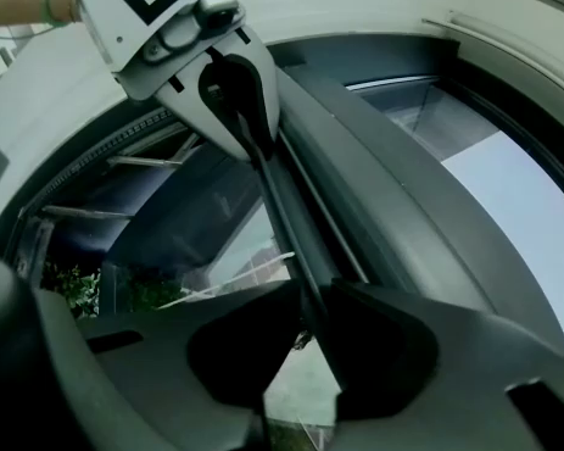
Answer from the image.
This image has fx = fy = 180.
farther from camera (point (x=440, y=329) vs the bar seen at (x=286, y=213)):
The bar seen at (x=286, y=213)
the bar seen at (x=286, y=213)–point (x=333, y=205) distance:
0.032 m
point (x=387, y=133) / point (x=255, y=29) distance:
0.362 m
